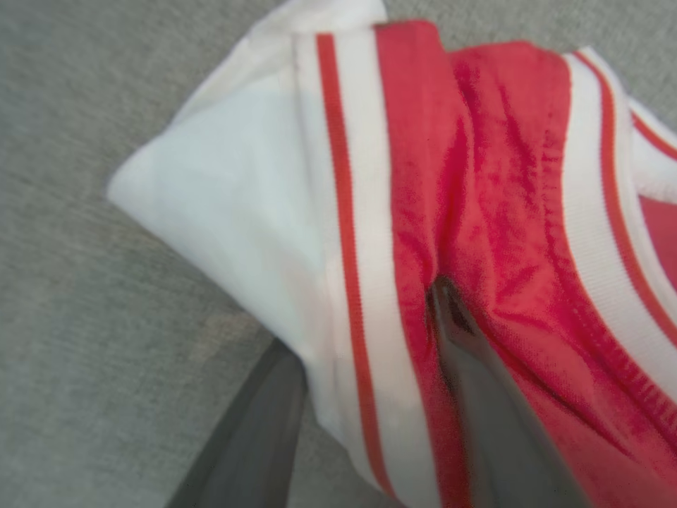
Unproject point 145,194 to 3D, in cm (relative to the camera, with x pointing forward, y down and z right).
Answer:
(7.6, -1.3, -4.1)

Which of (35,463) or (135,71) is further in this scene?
(35,463)

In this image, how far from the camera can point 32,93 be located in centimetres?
7.6

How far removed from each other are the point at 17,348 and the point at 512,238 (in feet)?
0.417

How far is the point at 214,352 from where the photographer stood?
3.69 inches

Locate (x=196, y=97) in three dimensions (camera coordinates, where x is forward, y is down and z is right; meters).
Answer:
(0.076, -0.034, -0.030)

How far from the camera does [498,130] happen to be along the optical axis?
0.277 feet

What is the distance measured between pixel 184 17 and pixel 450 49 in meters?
0.062

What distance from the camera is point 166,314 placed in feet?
0.295

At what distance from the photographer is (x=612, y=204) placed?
0.086 metres

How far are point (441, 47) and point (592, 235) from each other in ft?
0.202

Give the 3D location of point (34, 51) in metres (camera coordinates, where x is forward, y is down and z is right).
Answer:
(0.074, -0.043, -0.064)

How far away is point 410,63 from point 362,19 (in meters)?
0.015

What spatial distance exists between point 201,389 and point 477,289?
0.078 metres

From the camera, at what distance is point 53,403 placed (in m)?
0.093

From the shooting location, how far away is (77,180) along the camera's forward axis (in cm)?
8.1

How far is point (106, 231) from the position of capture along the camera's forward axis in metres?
0.084

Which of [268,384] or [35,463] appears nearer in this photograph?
[268,384]

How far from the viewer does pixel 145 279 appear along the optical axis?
8.7 centimetres

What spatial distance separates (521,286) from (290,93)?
74 millimetres
